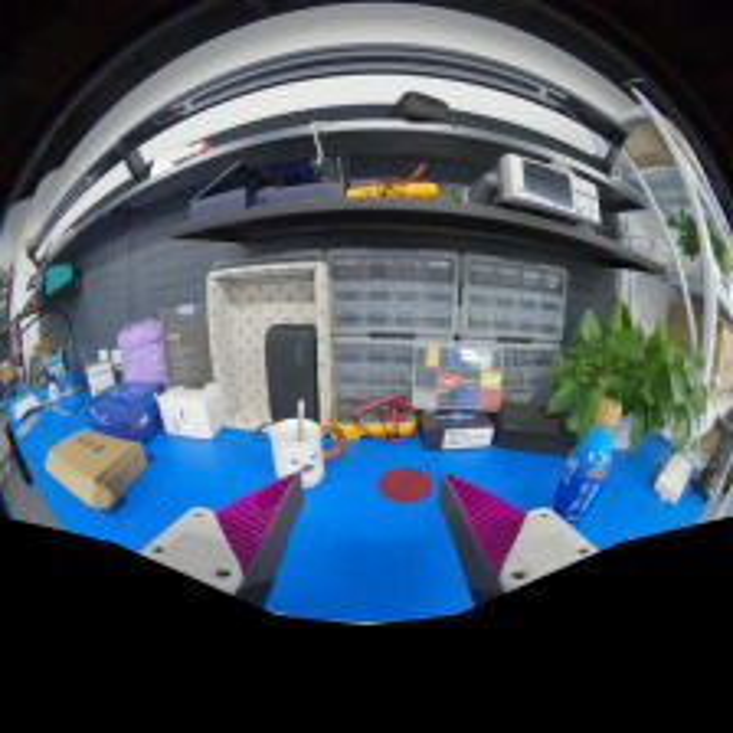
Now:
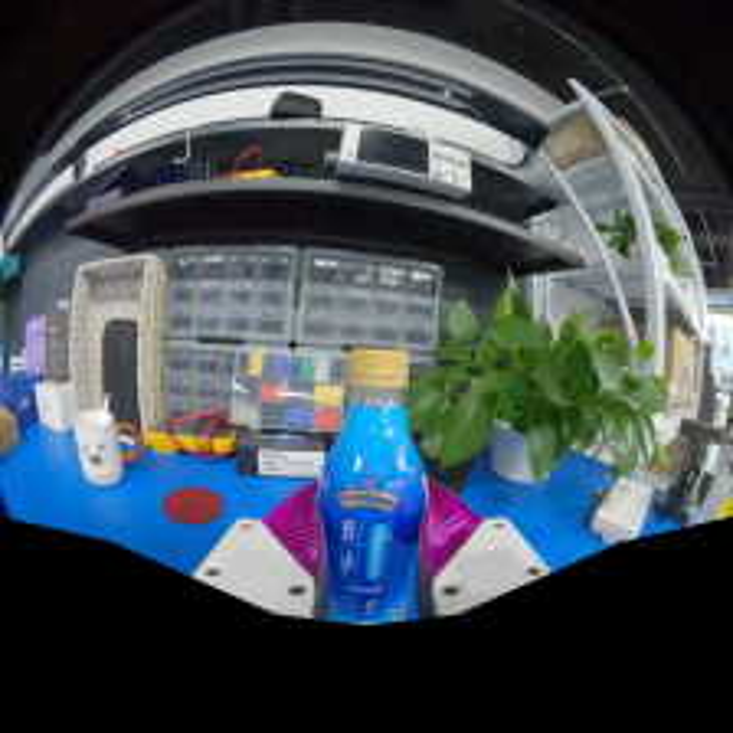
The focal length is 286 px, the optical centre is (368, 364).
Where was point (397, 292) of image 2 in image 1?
[536, 293]
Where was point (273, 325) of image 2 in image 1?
[441, 321]
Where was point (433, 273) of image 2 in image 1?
[561, 276]
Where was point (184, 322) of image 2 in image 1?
[352, 320]
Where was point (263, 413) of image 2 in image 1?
[439, 398]
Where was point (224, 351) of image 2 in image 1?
[395, 345]
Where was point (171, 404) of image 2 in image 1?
[341, 394]
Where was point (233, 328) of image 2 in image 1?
[404, 325]
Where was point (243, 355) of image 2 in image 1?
[421, 349]
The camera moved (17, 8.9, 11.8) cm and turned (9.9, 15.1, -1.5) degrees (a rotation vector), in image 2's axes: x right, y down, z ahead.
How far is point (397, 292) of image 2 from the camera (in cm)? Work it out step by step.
In image 1: (536, 293)
Lens distortion: too large to triangulate
Depth ≈ 54.8 cm
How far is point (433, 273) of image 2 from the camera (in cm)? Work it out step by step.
In image 1: (561, 276)
Lens distortion: too large to triangulate
Depth ≈ 55.3 cm
